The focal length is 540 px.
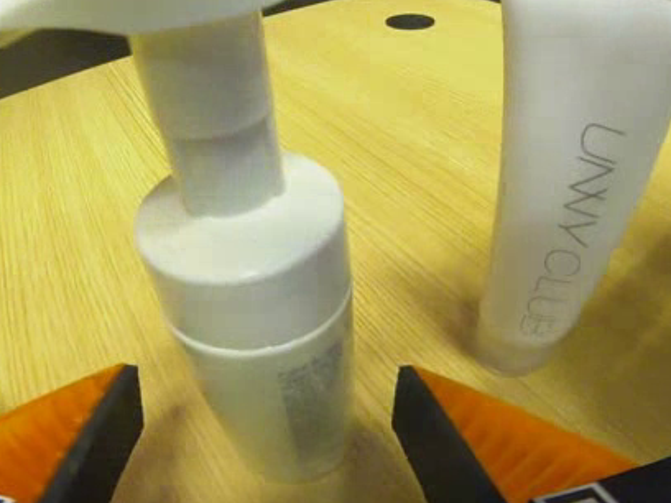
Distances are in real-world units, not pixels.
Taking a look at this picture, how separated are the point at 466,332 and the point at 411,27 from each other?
0.426m

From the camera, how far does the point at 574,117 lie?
12.5cm

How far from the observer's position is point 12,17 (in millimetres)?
59

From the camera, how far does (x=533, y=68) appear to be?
0.411 ft

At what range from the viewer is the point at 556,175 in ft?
0.458

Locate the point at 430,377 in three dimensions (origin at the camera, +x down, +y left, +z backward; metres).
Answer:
(0.041, -0.027, -0.145)

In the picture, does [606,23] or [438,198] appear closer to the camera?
[606,23]

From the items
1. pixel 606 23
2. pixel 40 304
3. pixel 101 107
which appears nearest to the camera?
pixel 606 23

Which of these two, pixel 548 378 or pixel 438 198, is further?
pixel 438 198

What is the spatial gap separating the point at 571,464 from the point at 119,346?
0.690 feet

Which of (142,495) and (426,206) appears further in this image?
(426,206)

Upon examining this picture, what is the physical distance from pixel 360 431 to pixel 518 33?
17.2 centimetres

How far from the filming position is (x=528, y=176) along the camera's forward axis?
0.148 meters

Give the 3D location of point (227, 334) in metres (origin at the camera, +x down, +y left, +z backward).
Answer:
(0.020, 0.021, -0.105)

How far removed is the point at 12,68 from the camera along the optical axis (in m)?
0.452

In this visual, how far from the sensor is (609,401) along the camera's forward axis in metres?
0.202

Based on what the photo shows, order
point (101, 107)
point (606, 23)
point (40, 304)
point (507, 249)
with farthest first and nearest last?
point (101, 107), point (40, 304), point (507, 249), point (606, 23)

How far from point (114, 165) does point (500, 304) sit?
295mm

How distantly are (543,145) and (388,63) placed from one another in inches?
13.92

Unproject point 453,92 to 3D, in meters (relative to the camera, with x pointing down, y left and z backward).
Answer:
(-0.143, -0.099, -0.403)

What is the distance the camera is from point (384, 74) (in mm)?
435

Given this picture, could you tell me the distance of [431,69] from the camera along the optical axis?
17.18 inches
